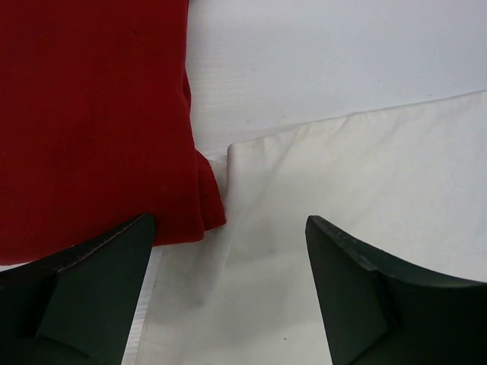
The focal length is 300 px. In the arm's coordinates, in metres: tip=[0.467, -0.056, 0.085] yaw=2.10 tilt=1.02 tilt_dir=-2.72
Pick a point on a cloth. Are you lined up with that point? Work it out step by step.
Cloth: pixel (396, 175)
Going straight down, the gripper lands at: (223, 221)
Gap right in the image ~ 0.140 m
Gap up in the image ~ 0.037 m
Image right, in the arm's axes = (cos(yaw), sin(yaw)) = (cos(2.10), sin(2.10)) = (-0.505, 0.863)
Image up, in the arm's axes = (-sin(yaw), cos(yaw)) = (-0.863, -0.505)
Move = gap right * image right + gap up * image up = 0.140 * (-0.505, 0.863) + 0.037 * (-0.863, -0.505) = (-0.103, 0.102) m
New position = tip + move = (0.467, -0.056) + (-0.103, 0.102) = (0.364, 0.046) m
Distance to move = sqrt((-0.103)**2 + 0.102**2) = 0.145 m
Lined up (within 0.02 m)? 0.145 >= 0.02, so no
